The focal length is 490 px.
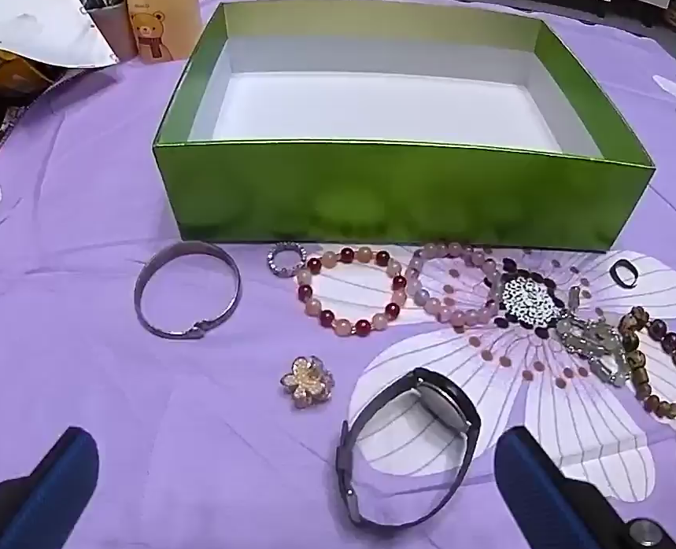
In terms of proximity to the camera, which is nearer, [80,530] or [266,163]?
[80,530]

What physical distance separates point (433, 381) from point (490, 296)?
0.271 feet

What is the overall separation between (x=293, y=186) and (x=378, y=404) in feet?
0.385

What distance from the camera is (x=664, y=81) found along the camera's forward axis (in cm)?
47.5

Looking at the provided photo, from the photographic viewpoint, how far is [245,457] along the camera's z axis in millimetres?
205

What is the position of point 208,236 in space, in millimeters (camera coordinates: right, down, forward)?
(-75, -23, 276)

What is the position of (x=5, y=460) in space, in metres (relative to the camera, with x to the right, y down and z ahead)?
(-0.167, 0.094, 0.190)

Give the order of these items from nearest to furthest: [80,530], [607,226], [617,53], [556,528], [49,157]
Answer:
[556,528], [80,530], [607,226], [49,157], [617,53]

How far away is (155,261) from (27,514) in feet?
0.705

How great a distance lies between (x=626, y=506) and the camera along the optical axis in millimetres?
190

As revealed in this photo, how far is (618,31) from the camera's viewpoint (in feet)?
1.840

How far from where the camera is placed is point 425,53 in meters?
0.387

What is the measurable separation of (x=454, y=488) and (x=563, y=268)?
158 mm

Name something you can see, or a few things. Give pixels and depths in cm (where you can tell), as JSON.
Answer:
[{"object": "rhinestone ornament", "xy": [595, 347], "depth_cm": 24.2}, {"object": "pale pink bead bracelet", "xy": [456, 285]}, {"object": "black watch", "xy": [405, 446], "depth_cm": 21.2}, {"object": "green box", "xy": [397, 202], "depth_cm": 25.7}, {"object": "metal bangle", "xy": [189, 289]}, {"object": "small sparkly ring", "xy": [287, 259]}]

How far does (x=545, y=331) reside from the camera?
252 mm

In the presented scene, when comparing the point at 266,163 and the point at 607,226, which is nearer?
the point at 266,163

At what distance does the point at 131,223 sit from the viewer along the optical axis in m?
0.289

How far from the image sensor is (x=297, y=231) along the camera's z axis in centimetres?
27.5
